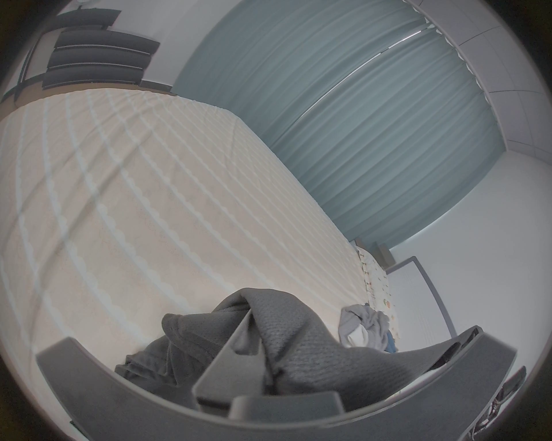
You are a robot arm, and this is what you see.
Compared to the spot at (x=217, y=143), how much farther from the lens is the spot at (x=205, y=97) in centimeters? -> The spot at (x=205, y=97) is 75.1 cm farther back.
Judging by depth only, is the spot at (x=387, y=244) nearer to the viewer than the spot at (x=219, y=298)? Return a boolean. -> false
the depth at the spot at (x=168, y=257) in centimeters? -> I'd estimate 21.2 cm.
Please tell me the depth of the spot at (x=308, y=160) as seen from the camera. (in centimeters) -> Somewhere near 134.5 cm.
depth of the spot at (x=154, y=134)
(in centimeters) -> Looks like 31.4 cm.
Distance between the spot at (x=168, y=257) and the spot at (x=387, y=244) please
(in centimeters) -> Somewhere around 196.3 cm.
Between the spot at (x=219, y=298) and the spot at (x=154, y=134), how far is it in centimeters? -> ~46.1 cm
